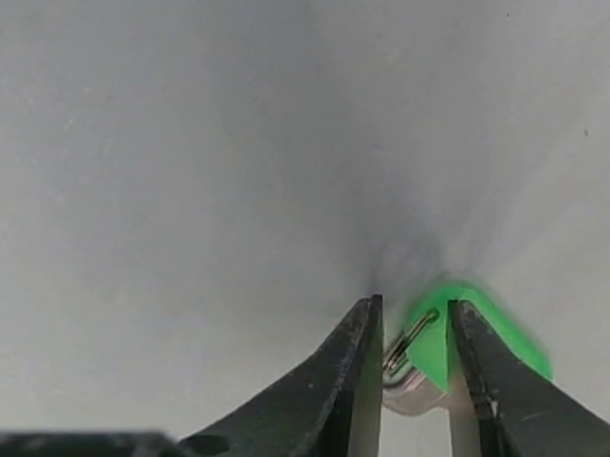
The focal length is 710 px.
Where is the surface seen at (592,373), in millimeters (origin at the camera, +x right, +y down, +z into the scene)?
(74, 37, 172)

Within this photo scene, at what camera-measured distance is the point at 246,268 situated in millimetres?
145

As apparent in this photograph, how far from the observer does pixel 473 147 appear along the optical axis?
13.8 cm

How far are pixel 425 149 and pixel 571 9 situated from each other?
3.8 cm

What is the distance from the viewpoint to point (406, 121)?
134mm

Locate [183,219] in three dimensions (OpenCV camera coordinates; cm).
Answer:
(-2.2, -0.2, 13.8)

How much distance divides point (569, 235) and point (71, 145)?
0.335 feet

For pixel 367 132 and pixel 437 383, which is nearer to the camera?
pixel 367 132

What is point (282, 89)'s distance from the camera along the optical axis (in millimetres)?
128

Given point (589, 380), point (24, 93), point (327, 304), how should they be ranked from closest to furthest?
point (24, 93), point (327, 304), point (589, 380)

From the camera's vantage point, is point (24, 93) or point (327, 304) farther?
point (327, 304)

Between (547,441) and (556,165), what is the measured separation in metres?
0.083

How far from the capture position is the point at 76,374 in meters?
0.152

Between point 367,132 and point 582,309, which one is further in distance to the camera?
point 582,309

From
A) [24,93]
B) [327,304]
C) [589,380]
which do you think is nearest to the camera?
[24,93]

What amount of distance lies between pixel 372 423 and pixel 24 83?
0.081m

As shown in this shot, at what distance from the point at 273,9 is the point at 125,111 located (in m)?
0.031

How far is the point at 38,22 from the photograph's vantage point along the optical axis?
11.9cm

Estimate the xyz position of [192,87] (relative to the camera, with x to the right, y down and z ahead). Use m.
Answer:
(-0.019, -0.024, 0.126)

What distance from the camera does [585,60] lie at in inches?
5.20

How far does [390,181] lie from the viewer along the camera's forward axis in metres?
0.139

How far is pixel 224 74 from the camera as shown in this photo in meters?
0.126

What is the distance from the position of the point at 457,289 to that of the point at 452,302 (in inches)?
0.57
